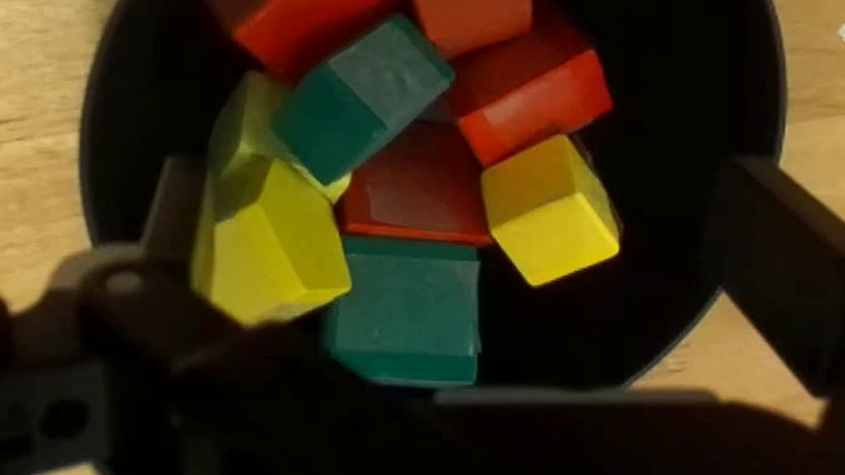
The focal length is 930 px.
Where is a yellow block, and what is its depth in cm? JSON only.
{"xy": [550, 216], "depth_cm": 23.2}
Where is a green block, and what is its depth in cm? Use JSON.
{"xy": [366, 92], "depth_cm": 21.9}
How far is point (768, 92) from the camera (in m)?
0.225
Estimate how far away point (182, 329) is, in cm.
10.3
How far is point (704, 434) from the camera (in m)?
0.091
